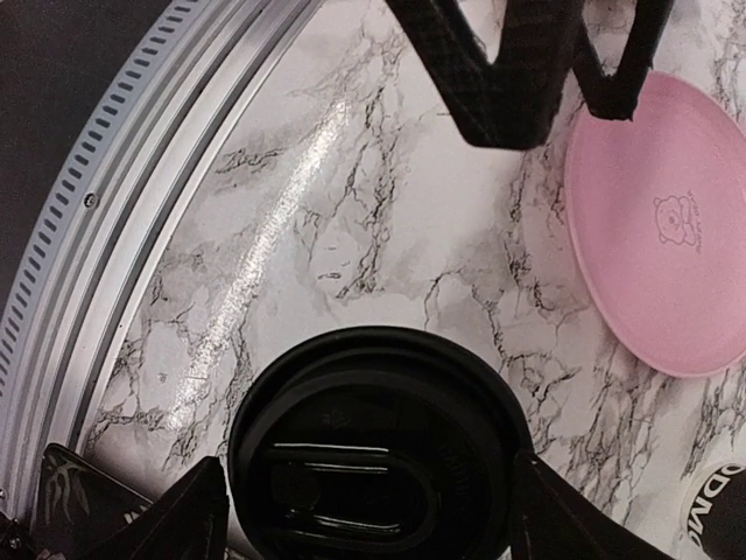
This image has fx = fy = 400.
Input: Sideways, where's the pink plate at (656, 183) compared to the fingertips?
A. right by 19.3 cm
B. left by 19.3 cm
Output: A. right by 19.3 cm
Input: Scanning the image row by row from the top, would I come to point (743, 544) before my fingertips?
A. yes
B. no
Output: B. no
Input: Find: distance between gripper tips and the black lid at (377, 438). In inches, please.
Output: 0.5 in
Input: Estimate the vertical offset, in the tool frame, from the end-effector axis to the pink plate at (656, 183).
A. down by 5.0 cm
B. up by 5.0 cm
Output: B. up by 5.0 cm
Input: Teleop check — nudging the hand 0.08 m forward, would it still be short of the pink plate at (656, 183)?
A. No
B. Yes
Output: B. Yes
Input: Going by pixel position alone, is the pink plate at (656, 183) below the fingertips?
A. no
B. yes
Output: A. no
